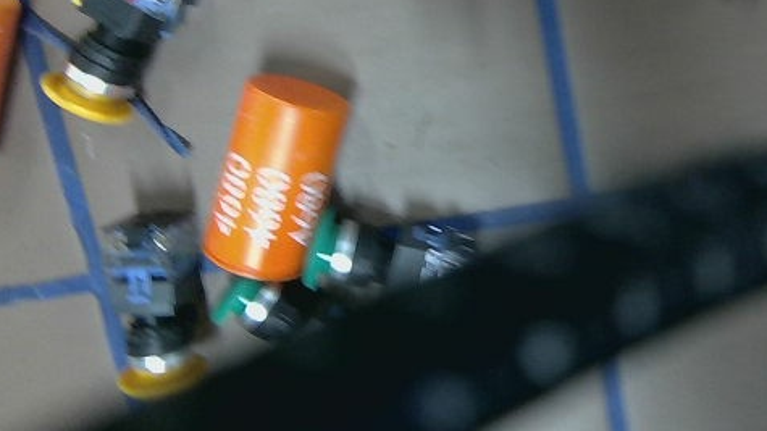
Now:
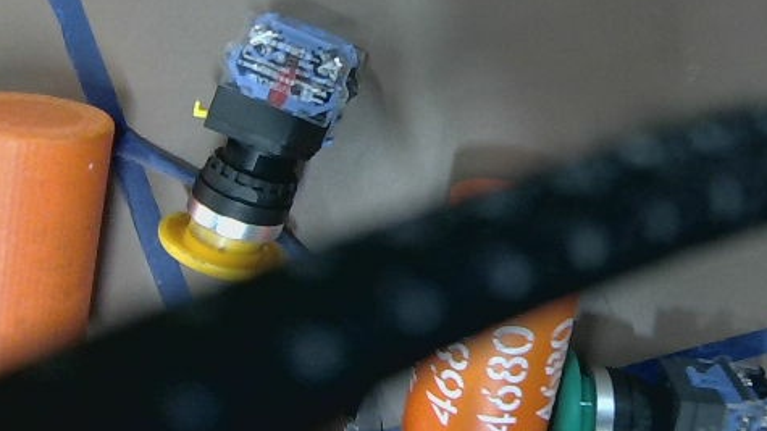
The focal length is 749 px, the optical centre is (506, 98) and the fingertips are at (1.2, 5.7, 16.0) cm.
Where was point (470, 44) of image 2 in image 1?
out of view
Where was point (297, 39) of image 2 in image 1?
out of view
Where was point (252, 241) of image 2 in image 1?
[110, 96]
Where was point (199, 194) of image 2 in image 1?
[72, 58]
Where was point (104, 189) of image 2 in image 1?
[9, 51]
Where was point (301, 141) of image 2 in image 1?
[145, 29]
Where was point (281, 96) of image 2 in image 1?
out of view
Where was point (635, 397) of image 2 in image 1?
[371, 241]
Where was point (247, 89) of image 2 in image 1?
out of view
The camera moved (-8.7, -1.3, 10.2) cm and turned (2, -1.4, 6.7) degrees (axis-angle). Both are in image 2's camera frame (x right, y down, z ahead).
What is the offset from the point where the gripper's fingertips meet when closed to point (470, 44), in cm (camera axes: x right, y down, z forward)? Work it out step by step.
Same point in image 1: out of view, so can't triangulate
Estimated depth ≈ 24.3 cm
Right of the camera = (x - centre x) · depth / focal length = (470 - 506) · 24.3 / 749 = -1.2 cm
Down from the camera = (y - centre y) · depth / focal length = (44 - 98) · 24.3 / 749 = -1.8 cm
Offset = (right, down, depth) - fingertips = (-1.2, -1.8, 24.3) - (1.2, 5.7, 16.0) = (-2.4, -7.5, 8.3) cm
Would the fingertips close on that exact spot? no
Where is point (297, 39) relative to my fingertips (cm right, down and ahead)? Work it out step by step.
Same point in image 1: out of view, so can't triangulate
Estimated depth ≈ 21.4 cm
Right of the camera = (x - centre x) · depth / focal length = (297 - 506) · 21.4 / 749 = -6.0 cm
Down from the camera = (y - centre y) · depth / focal length = (39 - 98) · 21.4 / 749 = -1.7 cm
Offset = (right, down, depth) - fingertips = (-6.0, -1.7, 21.4) - (1.2, 5.7, 16.0) = (-7.2, -7.4, 5.4) cm
Would the fingertips close on that exact spot? no
